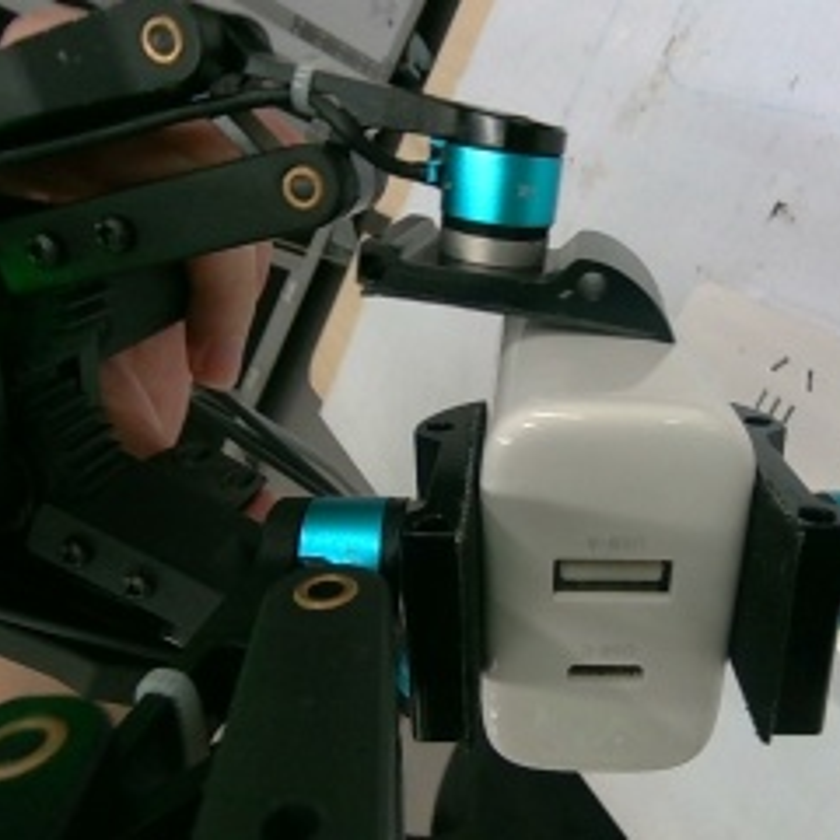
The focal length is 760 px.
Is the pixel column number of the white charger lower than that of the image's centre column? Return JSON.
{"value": "no"}
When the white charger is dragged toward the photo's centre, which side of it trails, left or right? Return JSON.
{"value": "right"}
